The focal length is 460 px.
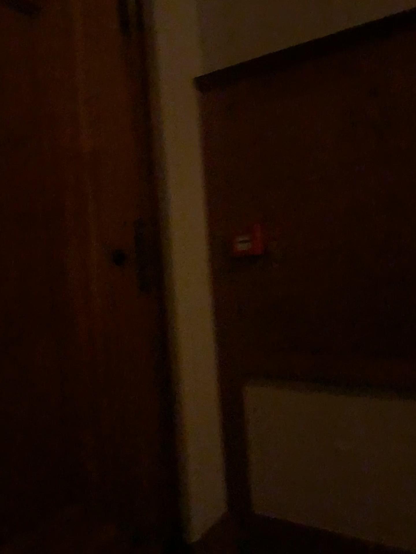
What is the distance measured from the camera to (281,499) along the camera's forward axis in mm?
2072

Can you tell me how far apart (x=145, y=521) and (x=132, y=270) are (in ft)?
3.42

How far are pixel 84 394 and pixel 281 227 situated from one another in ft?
3.39

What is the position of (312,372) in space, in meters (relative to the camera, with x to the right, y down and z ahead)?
(0.44, 0.43, 1.94)

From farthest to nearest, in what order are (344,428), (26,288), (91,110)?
(344,428) > (91,110) > (26,288)

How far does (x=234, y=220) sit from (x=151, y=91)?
0.66 metres

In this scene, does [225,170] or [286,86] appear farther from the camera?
[225,170]

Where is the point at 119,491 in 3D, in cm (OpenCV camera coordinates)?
(-34, 85, 178)

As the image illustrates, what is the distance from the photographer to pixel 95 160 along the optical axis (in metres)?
1.74

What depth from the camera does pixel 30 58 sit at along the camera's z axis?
1.52m

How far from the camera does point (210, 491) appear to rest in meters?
2.17

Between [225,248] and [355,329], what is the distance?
665mm

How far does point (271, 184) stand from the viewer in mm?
1979

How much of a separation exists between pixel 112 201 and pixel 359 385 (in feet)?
4.03

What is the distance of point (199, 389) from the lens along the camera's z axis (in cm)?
215

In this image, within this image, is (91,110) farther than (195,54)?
No

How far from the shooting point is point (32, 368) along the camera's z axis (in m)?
1.48

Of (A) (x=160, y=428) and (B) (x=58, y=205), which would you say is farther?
(A) (x=160, y=428)

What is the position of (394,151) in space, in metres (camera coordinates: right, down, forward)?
(0.70, -0.45, 1.72)

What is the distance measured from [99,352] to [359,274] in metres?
1.05

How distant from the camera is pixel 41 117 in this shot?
1.54 m

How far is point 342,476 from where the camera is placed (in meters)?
1.92

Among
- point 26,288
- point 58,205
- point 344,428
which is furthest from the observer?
point 344,428
